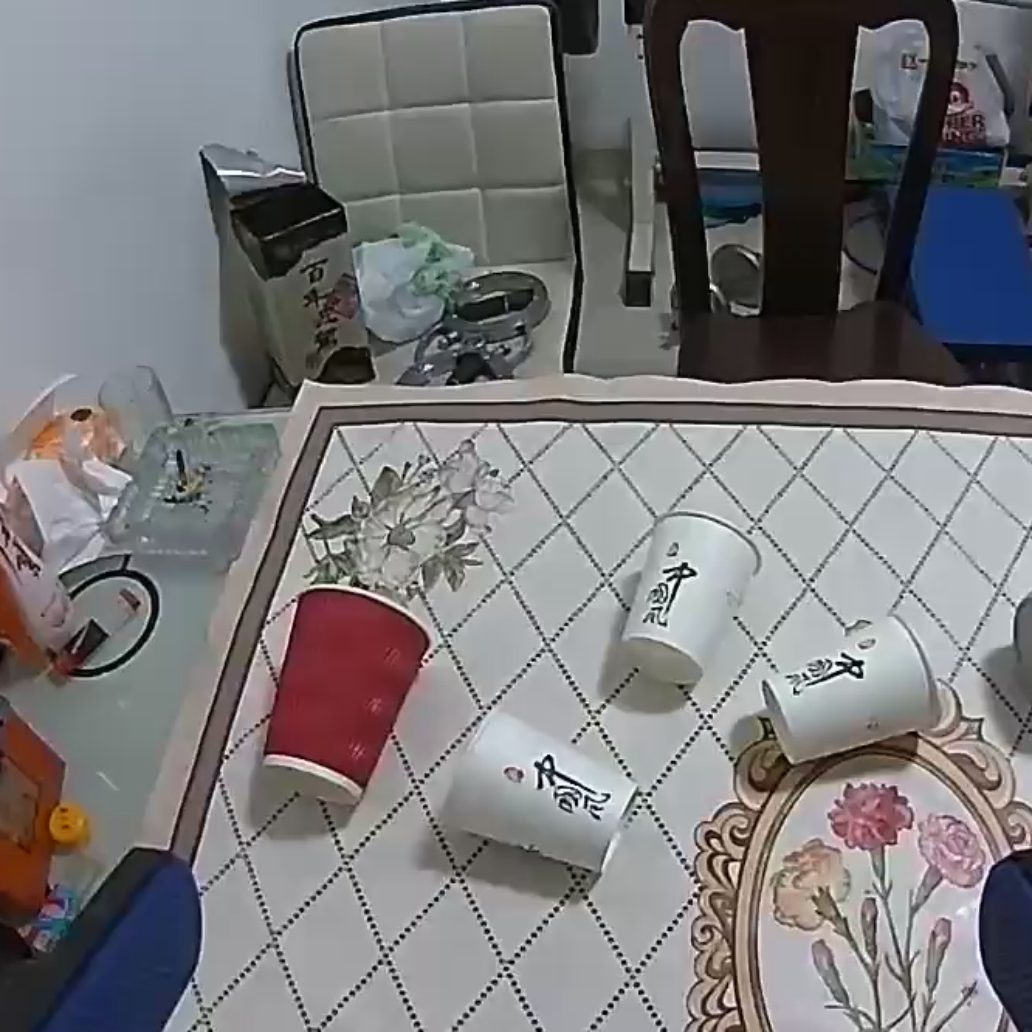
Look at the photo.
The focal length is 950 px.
If the robot turns its camera a little to the right, does the red cup move toward the middle of the view? Answer: no
If this photo were placed immediately to the left of another photo, would the red cup be closer to the join than to this photo's outer edge? Answer: no
